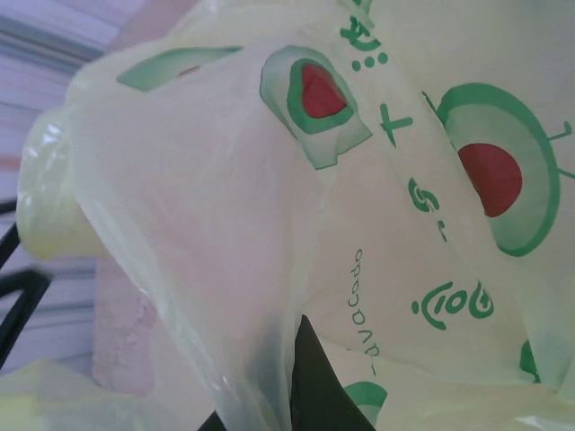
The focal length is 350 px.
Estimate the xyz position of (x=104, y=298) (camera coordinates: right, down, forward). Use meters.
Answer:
(-0.354, 0.167, 0.688)

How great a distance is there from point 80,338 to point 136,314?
27.9 centimetres

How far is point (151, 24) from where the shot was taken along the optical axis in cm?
60.6

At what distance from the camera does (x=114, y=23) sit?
0.69 meters

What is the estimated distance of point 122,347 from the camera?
24.18 inches

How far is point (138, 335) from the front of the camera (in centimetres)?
57.0

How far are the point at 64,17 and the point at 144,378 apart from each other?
67.7 centimetres

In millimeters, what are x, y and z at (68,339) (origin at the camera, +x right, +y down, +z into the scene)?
(-457, 267, 739)

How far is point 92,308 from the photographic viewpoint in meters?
0.77

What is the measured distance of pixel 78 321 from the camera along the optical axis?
752 millimetres

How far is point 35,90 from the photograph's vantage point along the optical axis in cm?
72.6

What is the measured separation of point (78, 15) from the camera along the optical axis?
0.67 metres

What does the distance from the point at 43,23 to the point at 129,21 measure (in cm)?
17.5

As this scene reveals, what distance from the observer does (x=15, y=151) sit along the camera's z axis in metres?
0.70

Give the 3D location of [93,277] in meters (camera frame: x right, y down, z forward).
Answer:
(-0.423, 0.143, 0.776)

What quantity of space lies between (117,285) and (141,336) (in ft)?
0.43
